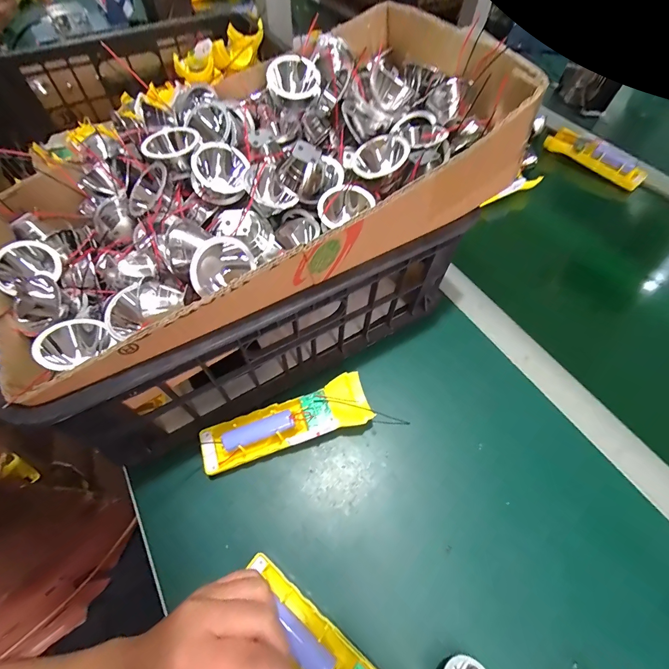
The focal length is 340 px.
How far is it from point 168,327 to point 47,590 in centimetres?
56.9

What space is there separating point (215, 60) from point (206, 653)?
621 mm

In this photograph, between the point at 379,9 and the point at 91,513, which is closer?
the point at 379,9

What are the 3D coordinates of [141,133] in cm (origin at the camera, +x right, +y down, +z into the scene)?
(-15.9, -16.6, 27.8)

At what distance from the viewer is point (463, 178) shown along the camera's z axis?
0.855ft

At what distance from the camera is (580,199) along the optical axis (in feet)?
2.531

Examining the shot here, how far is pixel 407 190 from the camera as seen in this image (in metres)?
0.234

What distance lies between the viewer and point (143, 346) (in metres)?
0.215

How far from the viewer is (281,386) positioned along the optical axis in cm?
35.2

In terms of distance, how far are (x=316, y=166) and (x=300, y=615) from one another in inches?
13.50

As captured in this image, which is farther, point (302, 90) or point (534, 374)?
point (534, 374)

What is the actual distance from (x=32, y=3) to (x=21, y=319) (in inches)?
46.45

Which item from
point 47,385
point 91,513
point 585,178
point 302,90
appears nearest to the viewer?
point 47,385

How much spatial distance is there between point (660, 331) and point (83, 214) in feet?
3.232

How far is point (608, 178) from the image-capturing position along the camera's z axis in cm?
55.4

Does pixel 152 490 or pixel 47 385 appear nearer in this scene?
pixel 47 385

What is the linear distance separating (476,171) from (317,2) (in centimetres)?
103.6

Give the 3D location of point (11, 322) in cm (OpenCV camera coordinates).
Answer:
(-23.2, -0.8, 24.1)

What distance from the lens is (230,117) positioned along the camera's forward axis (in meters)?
0.279

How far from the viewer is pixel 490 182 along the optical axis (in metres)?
0.291

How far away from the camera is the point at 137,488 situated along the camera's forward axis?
313mm

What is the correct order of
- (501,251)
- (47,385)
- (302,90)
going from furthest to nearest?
(501,251), (302,90), (47,385)

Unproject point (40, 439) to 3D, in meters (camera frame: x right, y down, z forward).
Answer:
(-0.344, 0.123, 0.391)
